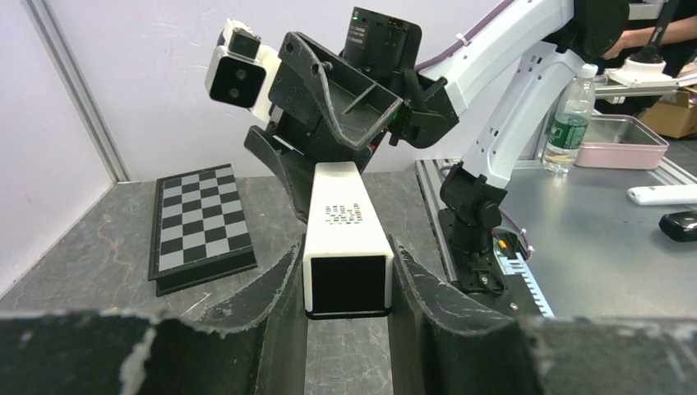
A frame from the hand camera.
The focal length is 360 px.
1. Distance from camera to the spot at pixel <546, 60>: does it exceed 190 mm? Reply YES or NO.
YES
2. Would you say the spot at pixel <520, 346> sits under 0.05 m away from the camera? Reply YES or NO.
YES
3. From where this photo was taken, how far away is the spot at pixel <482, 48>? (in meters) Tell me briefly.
The spot at pixel <482, 48> appears at a camera distance of 0.386 m.
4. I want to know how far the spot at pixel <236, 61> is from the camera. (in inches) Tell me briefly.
In camera coordinates, the spot at pixel <236, 61> has a depth of 11.5 in.
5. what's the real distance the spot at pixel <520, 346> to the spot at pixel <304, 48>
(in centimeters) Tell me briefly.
Going straight from the spot at pixel <520, 346> to the spot at pixel <304, 48> covers 25.6 cm.
